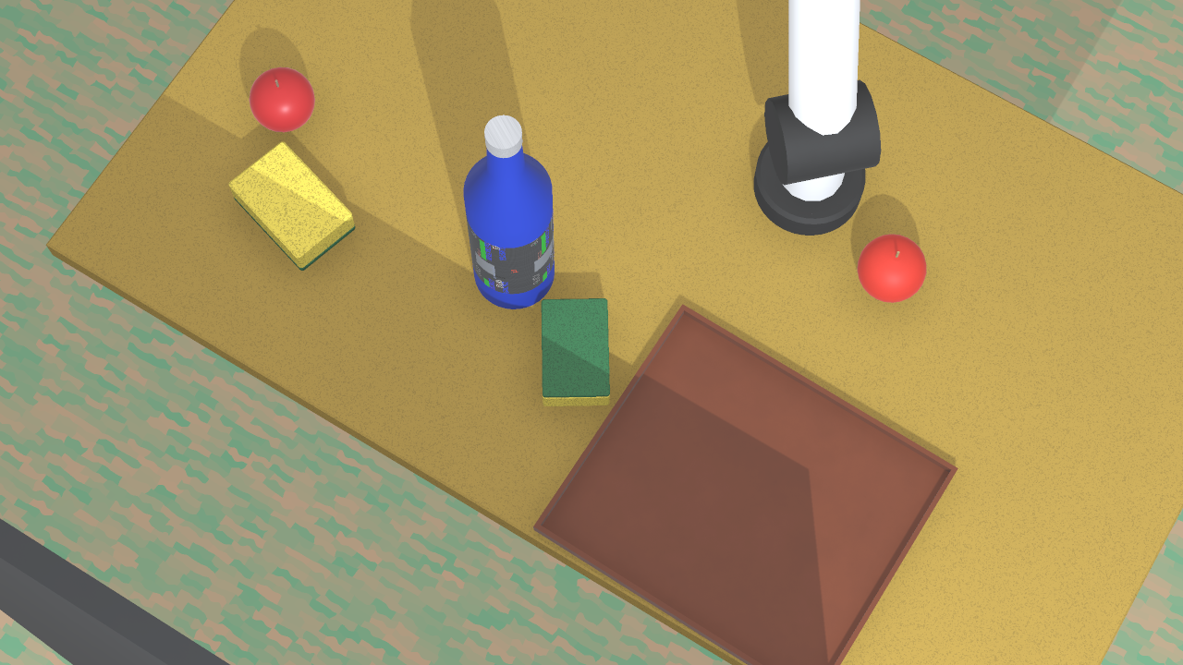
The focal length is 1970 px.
the sponge seen at (292, 205) depth estimate (m): 1.8
farther from lens, the tray seen at (746, 499) or pixel (216, 0): pixel (216, 0)
pixel (1048, 80) or the bottle seen at (510, 220) in front: bottle seen at (510, 220)
camera-to-pixel (600, 595) distance (m): 2.7
point-to-point distance the tray seen at (746, 499)–the sponge seen at (292, 205) (m): 0.5
pixel (1049, 83) / the bottle seen at (510, 220) distance (m): 1.5
pixel (1049, 83) range from camera (m): 2.9
